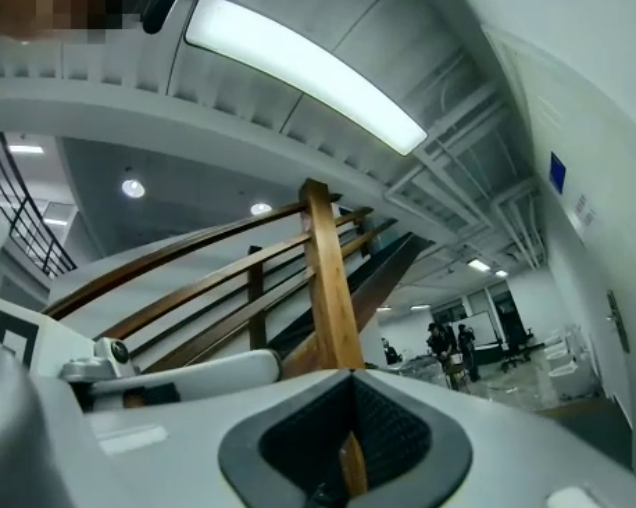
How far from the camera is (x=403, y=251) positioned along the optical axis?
5.658 feet

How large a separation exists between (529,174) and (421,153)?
1139mm

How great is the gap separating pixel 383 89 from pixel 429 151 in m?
0.478

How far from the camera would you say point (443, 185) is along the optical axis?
1414mm

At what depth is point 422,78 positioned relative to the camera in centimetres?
87.7

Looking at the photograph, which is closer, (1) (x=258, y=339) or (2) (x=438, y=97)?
(2) (x=438, y=97)

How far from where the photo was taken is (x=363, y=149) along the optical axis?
1.342m

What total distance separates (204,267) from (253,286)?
516 millimetres

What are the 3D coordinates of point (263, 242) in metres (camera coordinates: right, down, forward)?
(-0.641, -0.139, 2.452)

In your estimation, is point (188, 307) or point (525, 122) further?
point (188, 307)

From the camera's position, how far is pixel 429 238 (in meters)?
2.149

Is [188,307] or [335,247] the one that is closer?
[335,247]

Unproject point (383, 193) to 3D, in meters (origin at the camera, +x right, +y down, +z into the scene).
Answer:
(0.483, -0.460, 1.483)

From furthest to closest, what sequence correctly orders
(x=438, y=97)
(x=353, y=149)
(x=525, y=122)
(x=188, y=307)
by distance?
(x=188, y=307), (x=353, y=149), (x=438, y=97), (x=525, y=122)

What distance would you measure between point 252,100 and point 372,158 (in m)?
0.876

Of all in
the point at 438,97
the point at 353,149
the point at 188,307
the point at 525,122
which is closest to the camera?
the point at 525,122

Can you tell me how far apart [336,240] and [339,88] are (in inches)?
28.23

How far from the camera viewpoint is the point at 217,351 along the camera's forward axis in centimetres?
173.5

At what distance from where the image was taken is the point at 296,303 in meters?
2.329

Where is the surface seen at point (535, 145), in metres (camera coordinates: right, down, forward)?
(1.104, -0.613, 0.676)

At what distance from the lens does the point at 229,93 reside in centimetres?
94.0

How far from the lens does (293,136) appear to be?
122.5 cm

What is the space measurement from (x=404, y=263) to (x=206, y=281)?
1464 millimetres
